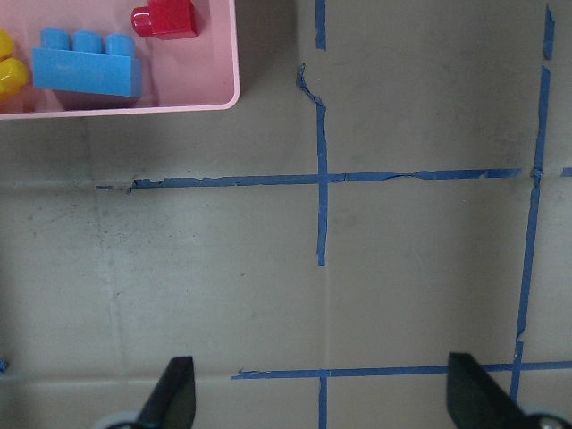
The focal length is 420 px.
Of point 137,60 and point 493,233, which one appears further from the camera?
point 493,233

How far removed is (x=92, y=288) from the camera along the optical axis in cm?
48.3

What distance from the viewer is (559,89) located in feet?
1.450

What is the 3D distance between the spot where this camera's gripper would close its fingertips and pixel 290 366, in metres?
0.369

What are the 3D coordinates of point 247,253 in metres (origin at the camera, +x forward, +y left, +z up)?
(0.476, 0.047, -0.045)

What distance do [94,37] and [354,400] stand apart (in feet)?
1.641

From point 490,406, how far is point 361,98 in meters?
0.373

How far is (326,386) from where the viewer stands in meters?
0.513

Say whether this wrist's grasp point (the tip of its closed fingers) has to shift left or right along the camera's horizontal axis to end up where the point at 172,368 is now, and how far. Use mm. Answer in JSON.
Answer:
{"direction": "left", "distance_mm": 49}

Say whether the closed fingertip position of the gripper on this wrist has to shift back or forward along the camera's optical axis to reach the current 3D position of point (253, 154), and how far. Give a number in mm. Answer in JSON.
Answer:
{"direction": "forward", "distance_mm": 293}

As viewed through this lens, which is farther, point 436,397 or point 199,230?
point 436,397

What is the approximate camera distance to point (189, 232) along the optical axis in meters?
0.471

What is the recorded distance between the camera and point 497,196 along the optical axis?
46.5cm

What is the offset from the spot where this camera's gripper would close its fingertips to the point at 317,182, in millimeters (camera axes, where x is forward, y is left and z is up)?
(300, -21, 93)

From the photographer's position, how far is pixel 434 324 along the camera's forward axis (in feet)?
1.631

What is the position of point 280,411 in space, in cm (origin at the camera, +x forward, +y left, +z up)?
(51.9, 1.0, -24.6)

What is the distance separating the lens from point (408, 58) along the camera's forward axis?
43.4 cm

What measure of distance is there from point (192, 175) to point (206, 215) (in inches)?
1.86

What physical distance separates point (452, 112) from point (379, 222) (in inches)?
5.56

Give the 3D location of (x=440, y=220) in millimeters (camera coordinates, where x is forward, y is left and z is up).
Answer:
(470, -172, -7)

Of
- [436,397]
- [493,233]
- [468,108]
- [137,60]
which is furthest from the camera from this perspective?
[436,397]

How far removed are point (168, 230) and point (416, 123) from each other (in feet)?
0.978

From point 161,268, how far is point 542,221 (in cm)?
44.0

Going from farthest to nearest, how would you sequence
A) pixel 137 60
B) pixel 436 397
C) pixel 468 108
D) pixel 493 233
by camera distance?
pixel 436 397 → pixel 493 233 → pixel 468 108 → pixel 137 60

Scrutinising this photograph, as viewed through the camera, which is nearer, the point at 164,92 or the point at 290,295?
the point at 164,92

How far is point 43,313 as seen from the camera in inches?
19.26

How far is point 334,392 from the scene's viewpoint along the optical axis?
0.514 m
